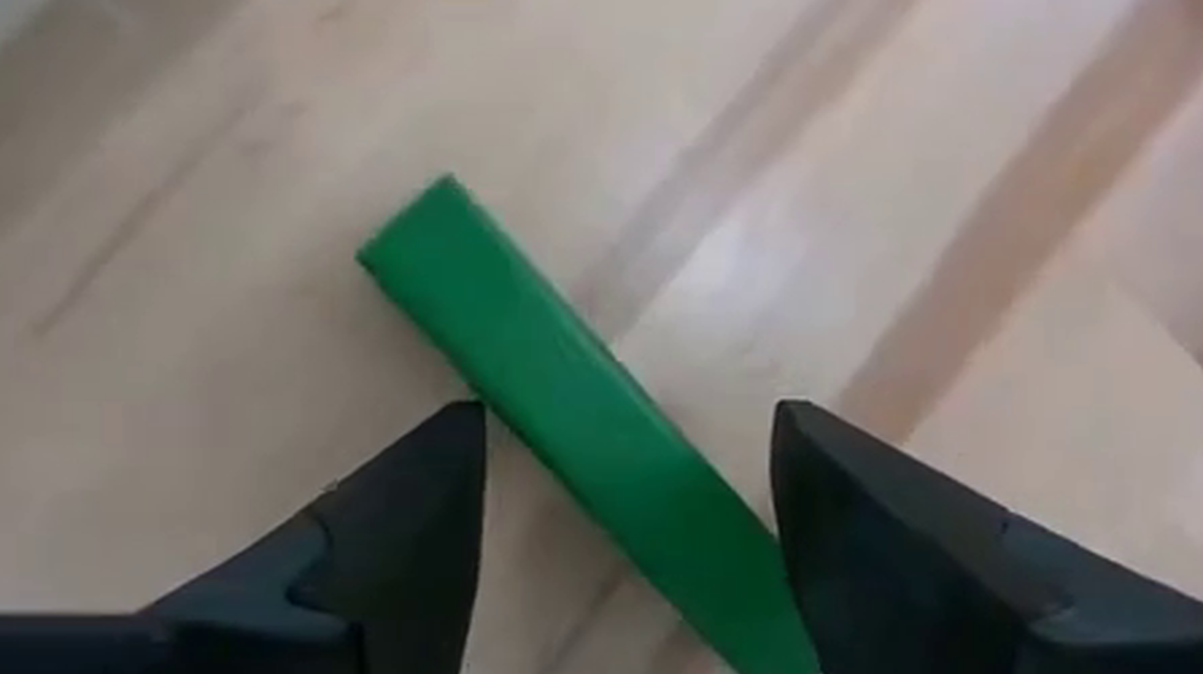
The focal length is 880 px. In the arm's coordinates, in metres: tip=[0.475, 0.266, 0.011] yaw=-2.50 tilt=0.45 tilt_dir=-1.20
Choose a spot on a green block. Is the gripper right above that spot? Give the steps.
Green block: pixel (581, 435)
Spot straight below the gripper: (639, 445)
Offset right in the image ≈ -0.007 m
Offset up in the image ≈ 0.002 m
Image right, in the arm's axes = (cos(yaw), sin(yaw)) = (cos(-2.50), sin(-2.50)) = (-0.801, -0.598)
Image up, in the arm's axes = (-sin(yaw), cos(yaw)) = (0.598, -0.801)
Move = offset right * image right + offset up * image up = -0.007 * (-0.801, -0.598) + 0.002 * (0.598, -0.801) = (0.007, 0.003) m
Goal = tip + move = (0.475, 0.266) + (0.007, 0.003) = (0.482, 0.269) m
Length of the move = sqrt(0.007^2 + 0.003^2) = 0.008 m
Lined up (within 0.02 m)? 0.008 < 0.02, so yes
